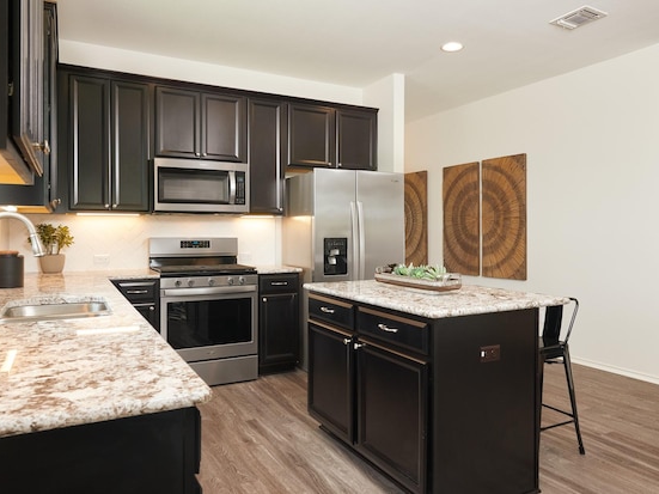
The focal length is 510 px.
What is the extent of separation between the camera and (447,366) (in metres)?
2.12

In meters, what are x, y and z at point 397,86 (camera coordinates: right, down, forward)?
(0.65, -1.53, 4.89)

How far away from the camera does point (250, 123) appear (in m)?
4.50

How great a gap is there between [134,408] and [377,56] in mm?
3985

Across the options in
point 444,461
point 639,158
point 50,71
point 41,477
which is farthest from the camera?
point 639,158

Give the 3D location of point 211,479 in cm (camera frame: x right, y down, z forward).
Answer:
(-58, 113, 251)

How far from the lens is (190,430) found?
1.08 metres

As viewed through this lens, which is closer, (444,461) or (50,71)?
(444,461)

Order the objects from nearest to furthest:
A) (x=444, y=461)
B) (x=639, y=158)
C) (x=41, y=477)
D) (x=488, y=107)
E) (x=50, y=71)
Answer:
1. (x=41, y=477)
2. (x=444, y=461)
3. (x=50, y=71)
4. (x=639, y=158)
5. (x=488, y=107)

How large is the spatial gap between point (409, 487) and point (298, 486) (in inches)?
21.6

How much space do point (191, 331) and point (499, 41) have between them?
3.32 metres

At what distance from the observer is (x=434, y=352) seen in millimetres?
2098

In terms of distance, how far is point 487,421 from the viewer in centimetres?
223

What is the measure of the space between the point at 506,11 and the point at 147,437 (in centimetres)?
349

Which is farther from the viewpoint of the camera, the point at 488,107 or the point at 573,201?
the point at 488,107

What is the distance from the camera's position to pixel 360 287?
2.93 meters

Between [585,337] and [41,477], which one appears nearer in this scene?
[41,477]

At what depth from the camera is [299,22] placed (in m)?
3.66

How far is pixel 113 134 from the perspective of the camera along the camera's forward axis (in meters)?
4.03

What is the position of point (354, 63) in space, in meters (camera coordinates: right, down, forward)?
(0.22, -1.63, 4.56)

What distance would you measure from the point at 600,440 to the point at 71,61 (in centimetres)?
462

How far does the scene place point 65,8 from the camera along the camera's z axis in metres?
3.48

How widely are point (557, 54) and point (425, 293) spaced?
9.40 feet
